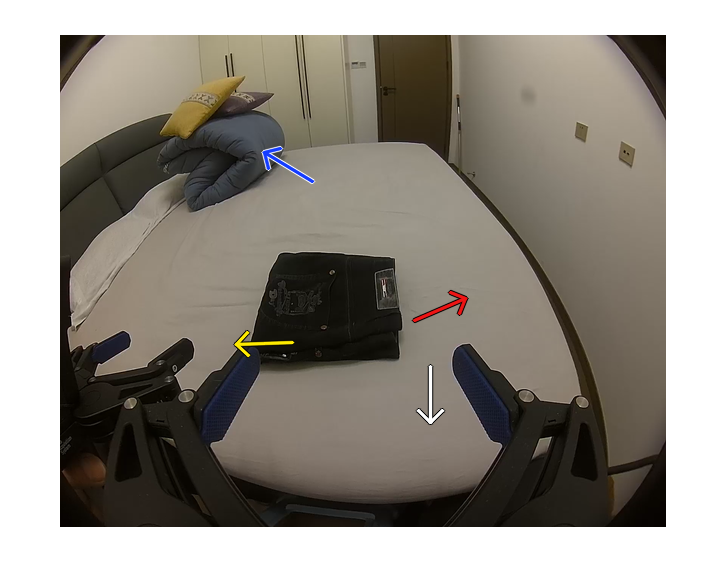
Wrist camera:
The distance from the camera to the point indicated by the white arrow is 23.0 centimeters.
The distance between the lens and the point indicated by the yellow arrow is 31.2 centimeters.
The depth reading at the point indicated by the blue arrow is 72.8 centimeters.
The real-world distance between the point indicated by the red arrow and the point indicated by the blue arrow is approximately 81.9 centimeters.
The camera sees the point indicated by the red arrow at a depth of 37.0 centimeters.
